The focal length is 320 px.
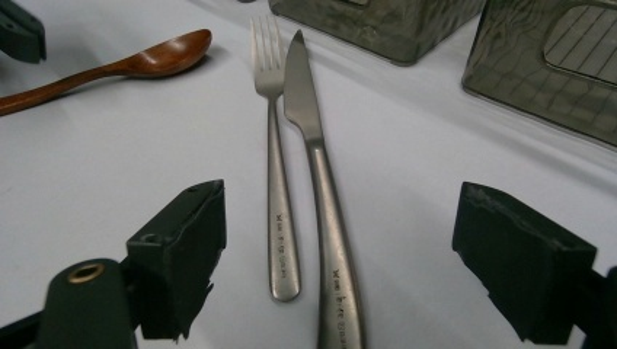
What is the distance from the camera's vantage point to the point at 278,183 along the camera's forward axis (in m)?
0.161

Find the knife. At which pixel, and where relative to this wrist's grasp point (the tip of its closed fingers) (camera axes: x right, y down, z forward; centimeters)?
(325, 218), offset (-0.1, 1.2, 3.3)

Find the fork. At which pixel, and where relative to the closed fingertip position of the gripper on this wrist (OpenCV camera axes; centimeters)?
(281, 202), offset (-2.2, 0.5, 4.2)

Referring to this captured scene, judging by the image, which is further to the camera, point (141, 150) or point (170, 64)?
point (170, 64)

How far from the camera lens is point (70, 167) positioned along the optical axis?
0.187 metres

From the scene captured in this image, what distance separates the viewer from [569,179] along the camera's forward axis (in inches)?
5.73

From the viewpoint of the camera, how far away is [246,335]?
0.394 ft

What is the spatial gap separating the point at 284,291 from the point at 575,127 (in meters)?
0.167

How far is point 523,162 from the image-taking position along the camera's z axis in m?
0.155

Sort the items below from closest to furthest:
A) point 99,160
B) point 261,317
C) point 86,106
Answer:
point 261,317 < point 99,160 < point 86,106

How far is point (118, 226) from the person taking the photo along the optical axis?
0.158 m

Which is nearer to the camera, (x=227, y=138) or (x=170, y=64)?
(x=227, y=138)

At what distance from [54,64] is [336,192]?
27.3 cm

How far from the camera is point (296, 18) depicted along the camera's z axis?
0.262m

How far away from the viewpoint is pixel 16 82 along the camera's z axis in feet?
0.830

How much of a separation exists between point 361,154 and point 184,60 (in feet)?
0.487

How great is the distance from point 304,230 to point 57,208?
0.446 ft

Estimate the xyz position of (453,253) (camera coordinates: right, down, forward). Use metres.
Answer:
(0.061, 0.033, 0.131)

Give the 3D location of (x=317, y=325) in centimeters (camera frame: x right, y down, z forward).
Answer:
(0.4, 5.7, 11.9)
